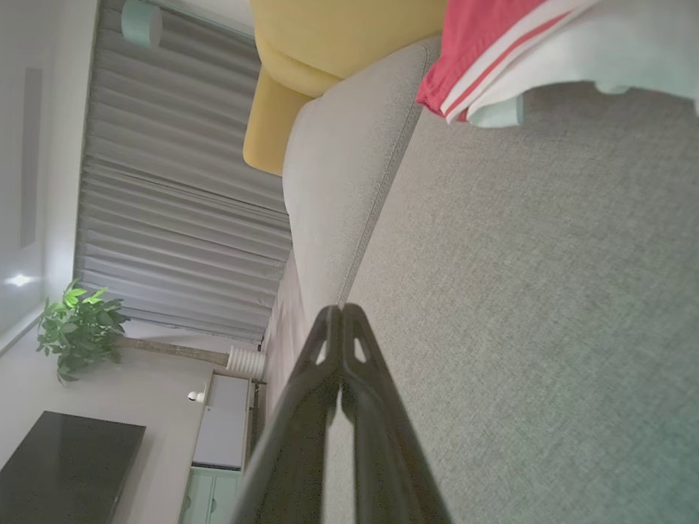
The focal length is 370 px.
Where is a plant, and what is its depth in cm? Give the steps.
Pixel: (80, 321)
Edges: (39, 344), (118, 311)
Size in the image = sqrt((118 - 39)^2 + (344 - 311)^2) = 86 px
True size ≈ 68.8 cm
Distance from the camera = focal length * true size / size in the image = 370 * 68.8 / 86 = 296.0 cm
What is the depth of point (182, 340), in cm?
382.9
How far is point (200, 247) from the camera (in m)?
3.731
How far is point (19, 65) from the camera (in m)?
2.543
